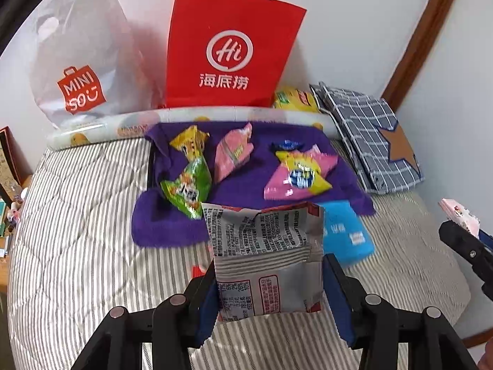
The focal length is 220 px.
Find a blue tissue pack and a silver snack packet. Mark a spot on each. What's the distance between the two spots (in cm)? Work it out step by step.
Blue tissue pack: pixel (345, 233), depth: about 25.4 cm
Silver snack packet: pixel (264, 258), depth: about 9.7 cm
Difference in the image plane: about 9.2 cm
Depth difference = 25.4 - 9.7 = 15.7 cm
Total distance = sqrt(difference in the image plane^2 + depth difference^2) = sqrt(9.2^2 + 15.7^2) = 18.2 cm
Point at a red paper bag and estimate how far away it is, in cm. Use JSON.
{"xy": [226, 55], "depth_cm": 31.4}
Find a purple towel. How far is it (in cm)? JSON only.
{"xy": [243, 188], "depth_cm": 32.6}
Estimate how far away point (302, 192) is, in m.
0.320
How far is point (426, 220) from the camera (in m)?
0.443
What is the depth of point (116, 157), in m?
0.293
